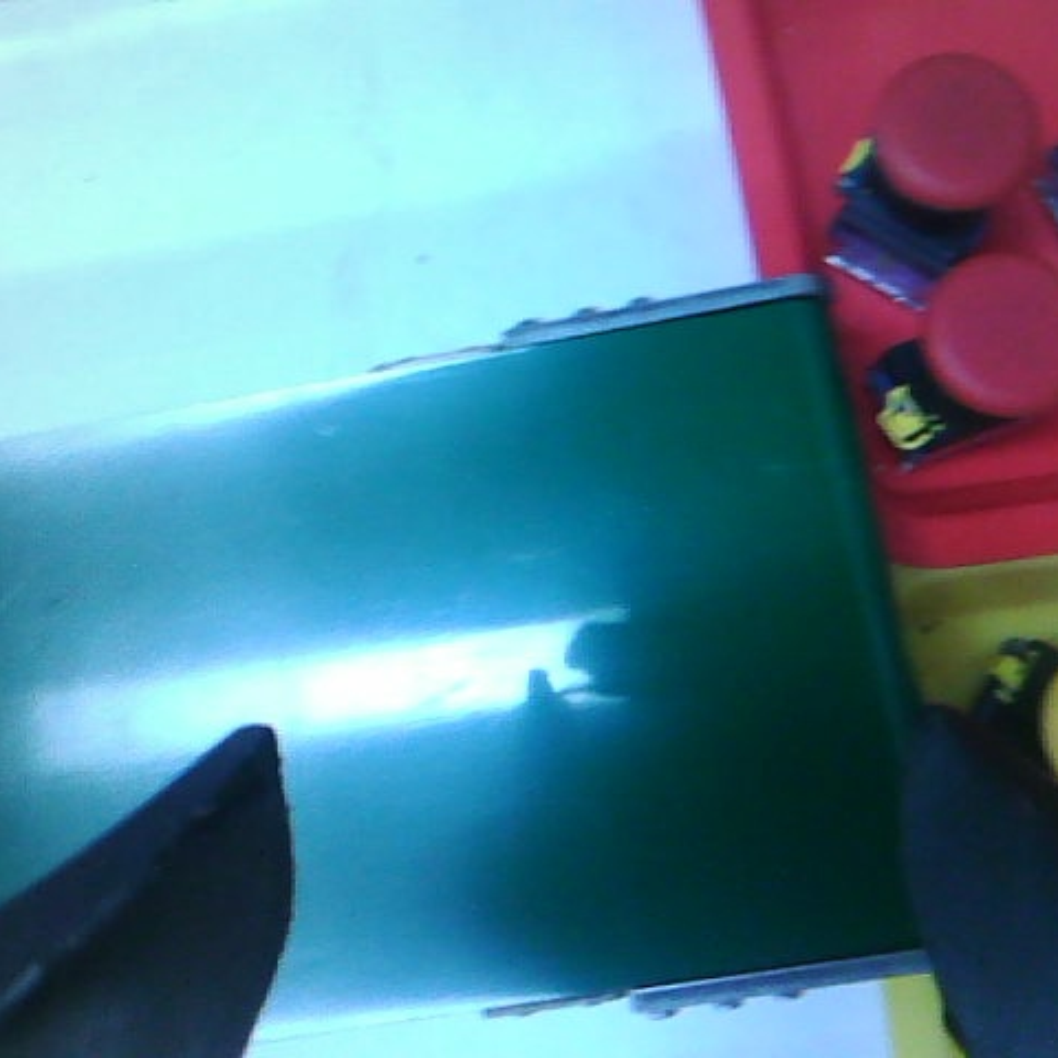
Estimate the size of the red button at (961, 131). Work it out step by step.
Actual span ~ 3.6 cm
Endpoints: (877, 138), (1037, 125)
Span in the image = sqrt((1037 - 877)**2 + (138 - 125)**2) = 161 px
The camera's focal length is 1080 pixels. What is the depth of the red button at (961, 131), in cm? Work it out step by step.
Depth = focal length * actual span / span in the image = 1080 * 3.6 / 161 = 24.1 cm
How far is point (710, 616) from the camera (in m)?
0.25
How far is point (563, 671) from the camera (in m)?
0.25
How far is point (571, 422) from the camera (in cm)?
25.5
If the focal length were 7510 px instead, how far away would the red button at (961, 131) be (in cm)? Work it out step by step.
Depth = focal length * actual span / span in the image = 7510 * 3.6 / 161 = 167.9 cm
